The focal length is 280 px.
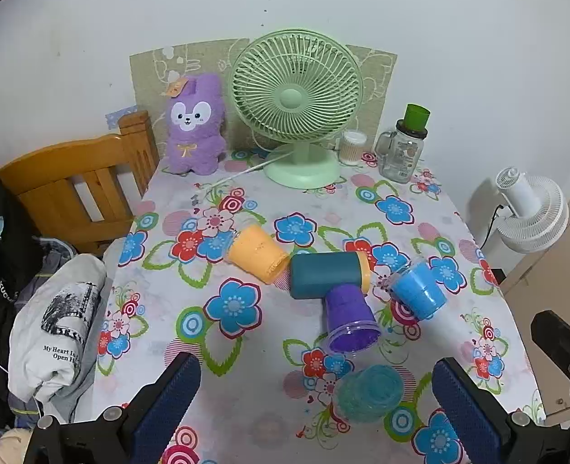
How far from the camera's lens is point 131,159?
61.0 centimetres

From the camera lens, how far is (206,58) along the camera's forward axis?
0.511 meters

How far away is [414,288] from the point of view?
358 mm

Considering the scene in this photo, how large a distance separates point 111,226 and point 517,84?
1.294m

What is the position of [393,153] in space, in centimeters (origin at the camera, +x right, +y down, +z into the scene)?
(23.6, -18.4, 57.9)

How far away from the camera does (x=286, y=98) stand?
0.400m

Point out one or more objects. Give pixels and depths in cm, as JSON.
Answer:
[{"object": "floral table", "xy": [265, 412], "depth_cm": 28.7}, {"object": "white floor fan", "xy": [531, 211], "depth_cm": 60.7}, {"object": "orange cup", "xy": [258, 253], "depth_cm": 38.8}, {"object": "purple plush rabbit", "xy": [194, 125], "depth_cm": 53.6}, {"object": "turquoise cup", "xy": [370, 392], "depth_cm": 23.7}, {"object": "blue cup", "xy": [418, 289], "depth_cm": 35.5}]

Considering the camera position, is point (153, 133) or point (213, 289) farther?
point (153, 133)

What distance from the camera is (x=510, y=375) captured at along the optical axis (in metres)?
0.298

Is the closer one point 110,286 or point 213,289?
point 213,289

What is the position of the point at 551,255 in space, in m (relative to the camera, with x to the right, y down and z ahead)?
(1.303, 0.051, 0.903)

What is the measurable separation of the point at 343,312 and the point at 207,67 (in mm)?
566

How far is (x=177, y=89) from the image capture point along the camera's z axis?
0.520m

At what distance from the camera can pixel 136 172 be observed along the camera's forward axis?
638 mm

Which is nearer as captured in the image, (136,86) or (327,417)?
(327,417)

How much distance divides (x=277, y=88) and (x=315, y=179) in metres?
0.236

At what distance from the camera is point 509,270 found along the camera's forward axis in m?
1.230

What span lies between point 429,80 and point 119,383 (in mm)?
873
